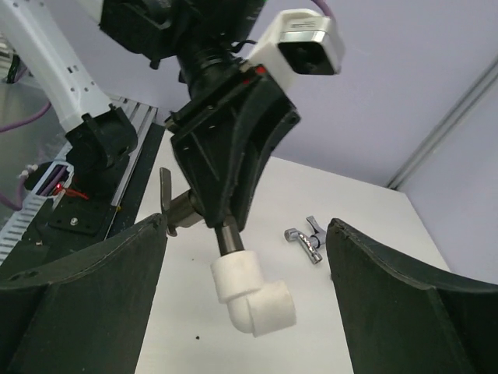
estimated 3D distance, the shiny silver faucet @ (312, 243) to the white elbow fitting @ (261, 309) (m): 0.396
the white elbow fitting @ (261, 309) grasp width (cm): 4.7
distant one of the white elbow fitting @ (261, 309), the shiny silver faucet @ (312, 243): shiny silver faucet
